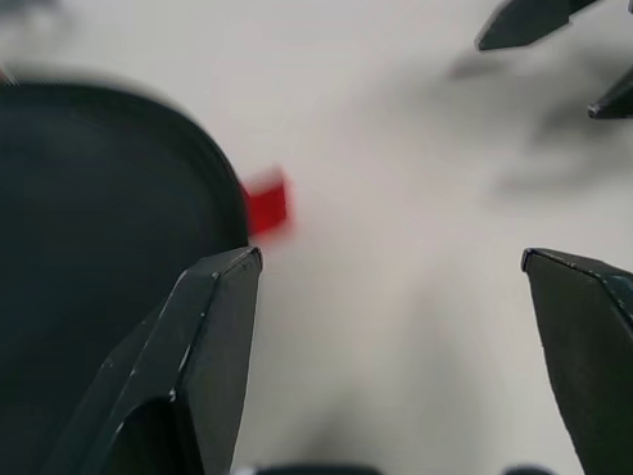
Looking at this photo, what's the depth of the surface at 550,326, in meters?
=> 0.09
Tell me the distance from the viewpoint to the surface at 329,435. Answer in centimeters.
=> 14
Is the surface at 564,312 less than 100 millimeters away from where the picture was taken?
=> Yes.
